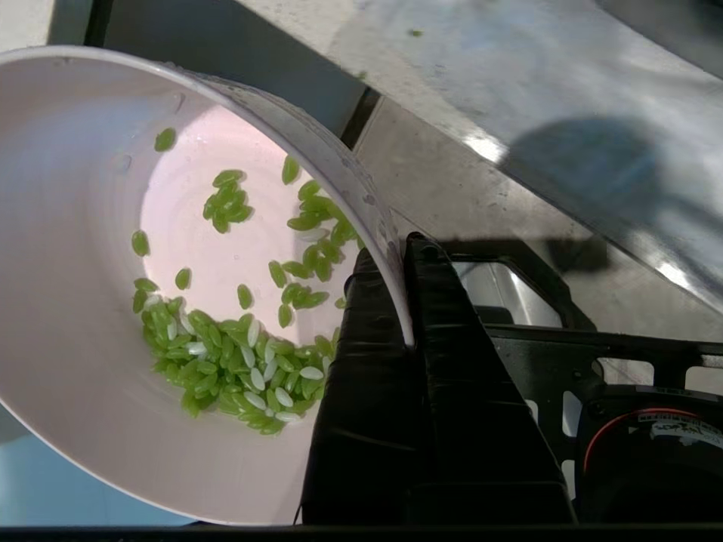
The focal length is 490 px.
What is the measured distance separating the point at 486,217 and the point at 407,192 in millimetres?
213

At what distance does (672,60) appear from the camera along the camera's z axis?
0.843ft

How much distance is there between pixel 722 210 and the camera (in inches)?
10.85

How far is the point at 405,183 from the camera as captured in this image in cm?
123.7

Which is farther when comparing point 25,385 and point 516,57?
point 516,57

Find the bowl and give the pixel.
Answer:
[32, 225]

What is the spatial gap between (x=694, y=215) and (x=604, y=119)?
0.258 ft

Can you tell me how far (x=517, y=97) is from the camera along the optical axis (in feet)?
0.99

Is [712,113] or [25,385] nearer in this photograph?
[25,385]

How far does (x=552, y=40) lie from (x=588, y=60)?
2.4 cm

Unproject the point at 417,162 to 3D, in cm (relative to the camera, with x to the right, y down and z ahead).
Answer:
(13.6, -26.7, 120.5)

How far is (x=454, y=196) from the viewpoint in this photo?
46.76 inches

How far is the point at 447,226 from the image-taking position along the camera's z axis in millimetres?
1216

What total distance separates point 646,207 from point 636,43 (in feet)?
0.31

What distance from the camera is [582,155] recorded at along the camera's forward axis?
11.70 inches

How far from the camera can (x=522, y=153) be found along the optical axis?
312 millimetres

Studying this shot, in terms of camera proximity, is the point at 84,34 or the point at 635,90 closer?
the point at 635,90

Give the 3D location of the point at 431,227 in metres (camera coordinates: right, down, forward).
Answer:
(0.175, -0.108, 1.226)
